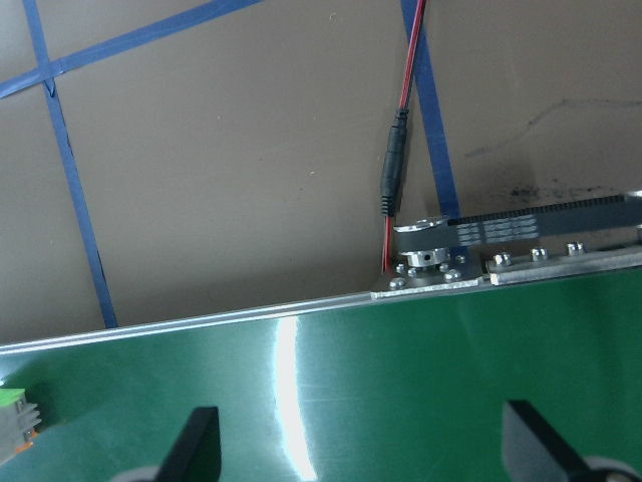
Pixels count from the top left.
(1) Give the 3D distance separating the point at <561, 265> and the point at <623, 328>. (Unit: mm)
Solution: The distance is about 37 mm.
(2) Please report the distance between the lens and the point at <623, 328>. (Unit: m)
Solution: Depth: 0.186 m.
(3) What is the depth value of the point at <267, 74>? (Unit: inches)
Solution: Roughly 10.9 in.
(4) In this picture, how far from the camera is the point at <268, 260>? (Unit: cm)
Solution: It's 29.3 cm away.
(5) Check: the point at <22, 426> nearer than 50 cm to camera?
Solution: Yes.
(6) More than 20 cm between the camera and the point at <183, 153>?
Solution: Yes.
